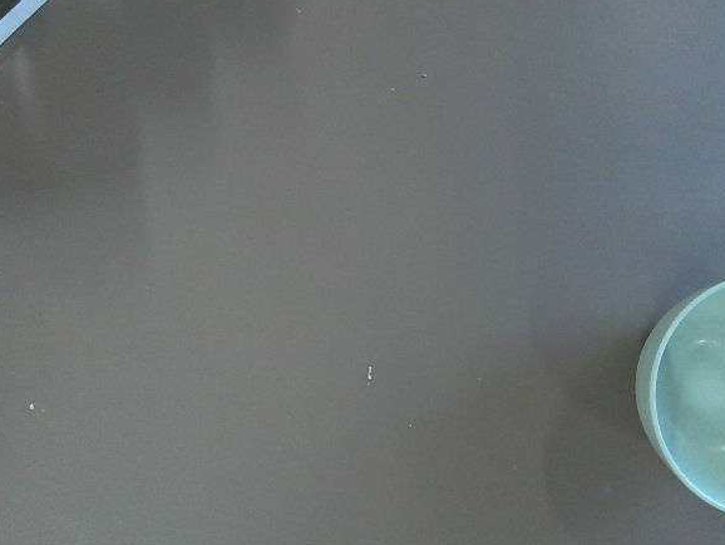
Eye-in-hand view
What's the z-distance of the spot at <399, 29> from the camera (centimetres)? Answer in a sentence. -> Relative to the camera, the spot at <399, 29> sits at a depth of 37.4cm.
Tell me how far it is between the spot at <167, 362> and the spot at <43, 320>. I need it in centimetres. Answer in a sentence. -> The estimated distance from the spot at <43, 320> to the spot at <167, 362> is 8.0cm.
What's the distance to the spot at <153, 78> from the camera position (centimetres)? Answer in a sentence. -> Measured from the camera, the spot at <153, 78> is 36.6cm away.
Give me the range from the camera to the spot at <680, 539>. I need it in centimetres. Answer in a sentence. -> From the look of it, the spot at <680, 539> is 37.1cm from the camera.
